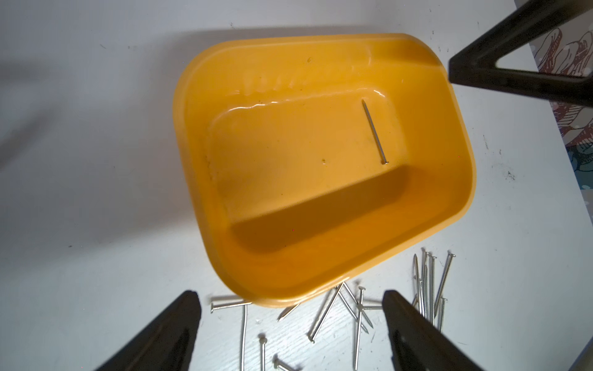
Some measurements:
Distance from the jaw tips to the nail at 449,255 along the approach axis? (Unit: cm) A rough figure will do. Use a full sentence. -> In the gripper's forward direction, the gap from the tips to the nail at 449,255 measures 13 cm.
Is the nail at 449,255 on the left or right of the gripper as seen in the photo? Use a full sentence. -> Relative to the end effector, the nail at 449,255 falls on the right.
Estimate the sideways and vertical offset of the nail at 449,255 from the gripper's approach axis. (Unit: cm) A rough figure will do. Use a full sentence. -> Move the gripper 20 cm to the right and 11 cm down.
